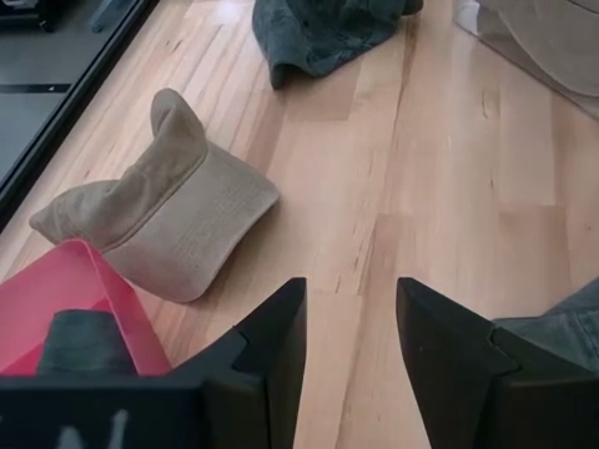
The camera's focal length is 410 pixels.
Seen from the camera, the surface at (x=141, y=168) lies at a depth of 32.6 centimeters.
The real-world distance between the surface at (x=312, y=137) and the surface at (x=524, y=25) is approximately 22.4 centimeters.
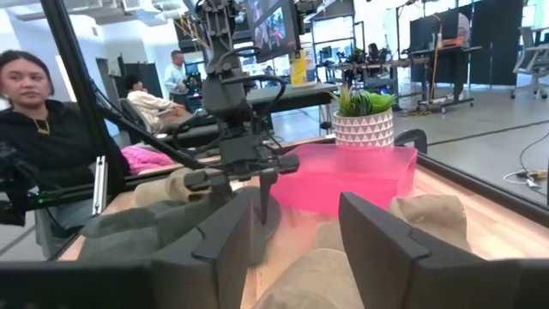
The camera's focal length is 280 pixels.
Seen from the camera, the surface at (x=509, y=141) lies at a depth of 285.6 centimeters.
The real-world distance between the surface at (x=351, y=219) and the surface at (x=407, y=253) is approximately 3.0 centimeters.
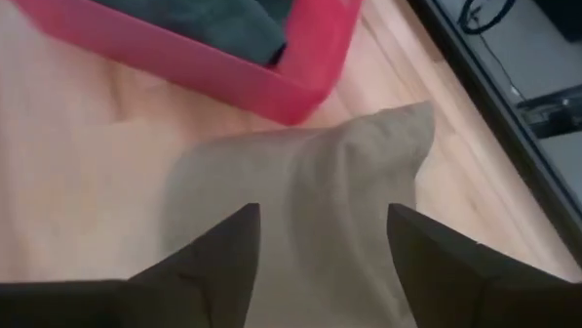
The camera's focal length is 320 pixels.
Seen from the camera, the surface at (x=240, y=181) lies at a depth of 19.1 centimeters.
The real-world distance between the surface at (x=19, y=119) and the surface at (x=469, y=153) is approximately 36.4 centimeters.
